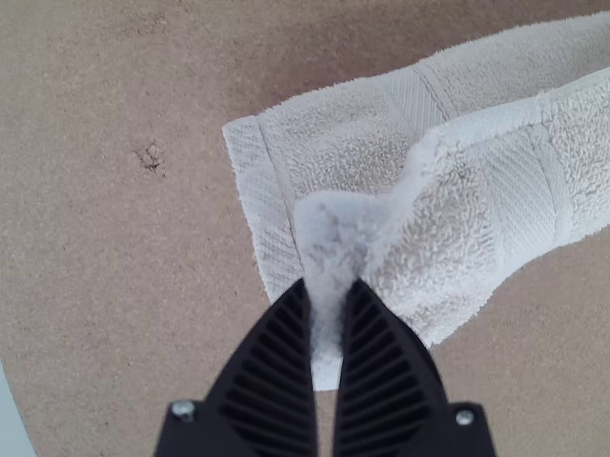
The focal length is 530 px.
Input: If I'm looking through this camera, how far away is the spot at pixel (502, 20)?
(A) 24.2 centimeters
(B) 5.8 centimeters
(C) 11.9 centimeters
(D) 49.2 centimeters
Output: A
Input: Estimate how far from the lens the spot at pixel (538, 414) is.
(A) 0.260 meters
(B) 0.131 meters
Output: A
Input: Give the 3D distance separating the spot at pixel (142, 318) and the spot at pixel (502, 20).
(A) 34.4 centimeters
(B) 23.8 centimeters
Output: B
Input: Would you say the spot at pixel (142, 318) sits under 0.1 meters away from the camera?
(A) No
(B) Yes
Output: A
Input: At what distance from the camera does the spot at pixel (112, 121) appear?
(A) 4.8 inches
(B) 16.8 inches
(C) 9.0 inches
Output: C
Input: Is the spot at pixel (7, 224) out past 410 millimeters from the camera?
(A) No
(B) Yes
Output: A
